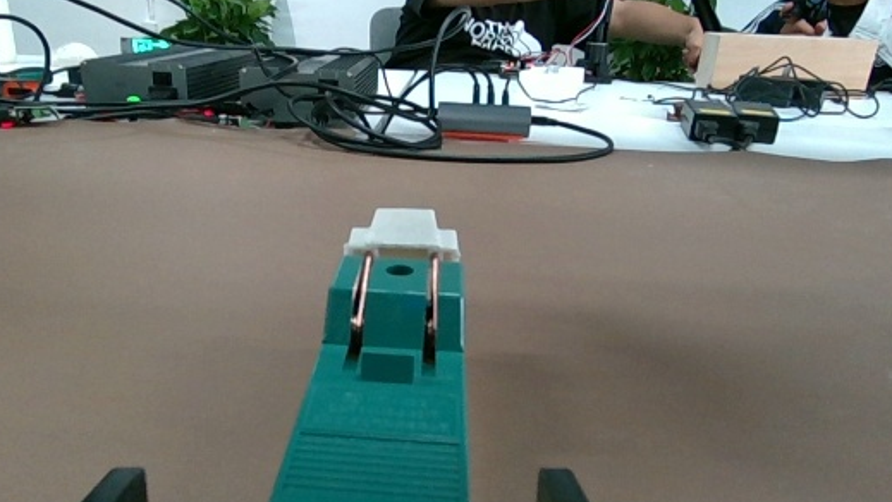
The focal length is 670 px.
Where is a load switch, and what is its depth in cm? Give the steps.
Position in the image: (375, 442)
Opposite edges: (298, 416), (466, 416)
Size in pixels = 466 - 298 = 168 px
Physical size ≈ 4.3 cm
Distance from the camera = focal length * physical size / size in pixels = 670 * 4.3 / 168 = 17.1 cm
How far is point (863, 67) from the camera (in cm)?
110.9
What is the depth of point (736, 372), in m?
0.254
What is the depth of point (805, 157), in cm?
67.2
